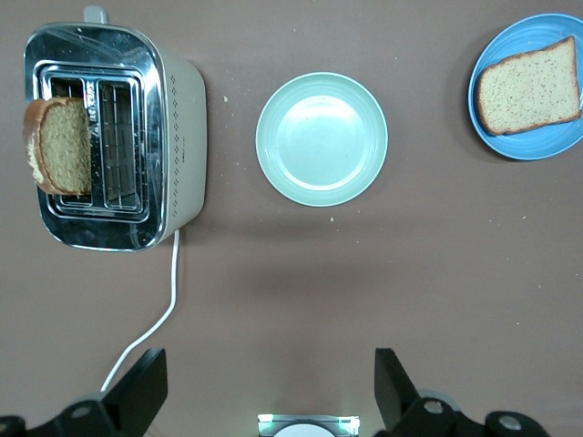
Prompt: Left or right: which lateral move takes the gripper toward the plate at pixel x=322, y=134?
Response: Right

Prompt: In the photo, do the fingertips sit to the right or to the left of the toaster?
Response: Right

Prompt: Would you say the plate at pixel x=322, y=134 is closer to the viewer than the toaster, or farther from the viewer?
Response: Farther

